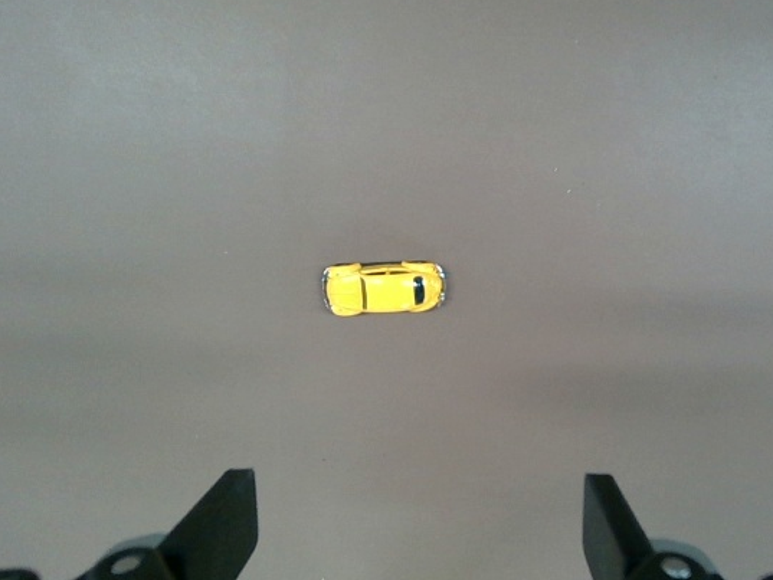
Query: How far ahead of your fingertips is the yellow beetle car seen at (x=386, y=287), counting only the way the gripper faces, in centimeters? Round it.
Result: Approximately 33 cm.
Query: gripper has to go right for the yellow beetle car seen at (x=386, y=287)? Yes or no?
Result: No.
